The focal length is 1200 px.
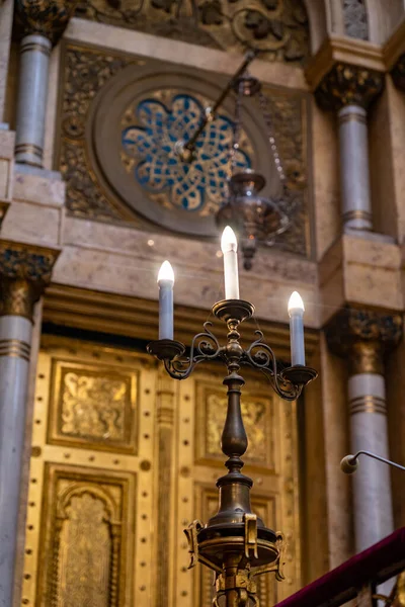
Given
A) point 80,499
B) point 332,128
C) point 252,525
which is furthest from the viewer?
point 332,128

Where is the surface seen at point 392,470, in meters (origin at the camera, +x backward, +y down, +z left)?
(-7.72, 1.07, -1.22)

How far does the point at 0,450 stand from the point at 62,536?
966 mm

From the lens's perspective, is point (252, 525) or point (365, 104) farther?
point (365, 104)

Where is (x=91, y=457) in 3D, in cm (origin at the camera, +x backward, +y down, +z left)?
(-757, 97, 70)

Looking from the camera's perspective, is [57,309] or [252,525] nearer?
[252,525]

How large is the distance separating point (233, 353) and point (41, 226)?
10.5ft

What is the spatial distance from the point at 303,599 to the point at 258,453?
3.85 meters

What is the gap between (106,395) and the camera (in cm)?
778

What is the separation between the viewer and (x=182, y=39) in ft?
28.7

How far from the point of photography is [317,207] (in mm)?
8523

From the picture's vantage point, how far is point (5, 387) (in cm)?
679

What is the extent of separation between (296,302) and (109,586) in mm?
3362

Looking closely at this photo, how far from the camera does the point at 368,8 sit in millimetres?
8906

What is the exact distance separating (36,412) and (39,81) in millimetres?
2134

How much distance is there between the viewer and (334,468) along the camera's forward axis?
7691 millimetres

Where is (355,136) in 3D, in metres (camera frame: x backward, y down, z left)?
(-8.49, -1.18, -1.08)

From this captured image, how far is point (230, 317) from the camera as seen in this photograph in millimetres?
4254

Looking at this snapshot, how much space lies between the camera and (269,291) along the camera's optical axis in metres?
7.96

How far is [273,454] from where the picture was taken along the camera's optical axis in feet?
26.4

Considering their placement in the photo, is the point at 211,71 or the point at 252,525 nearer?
the point at 252,525

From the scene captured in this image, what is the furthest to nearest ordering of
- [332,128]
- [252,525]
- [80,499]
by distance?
[332,128] → [80,499] → [252,525]

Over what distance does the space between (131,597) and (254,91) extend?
3.41 meters
